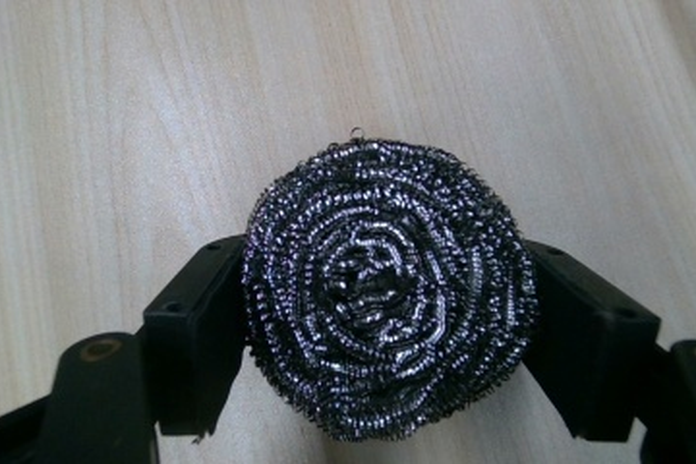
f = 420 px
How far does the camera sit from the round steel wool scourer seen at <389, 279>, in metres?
The camera is 0.066 m from the round steel wool scourer seen at <389, 279>.

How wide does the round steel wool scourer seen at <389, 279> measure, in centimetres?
The round steel wool scourer seen at <389, 279>: about 4.9 cm.

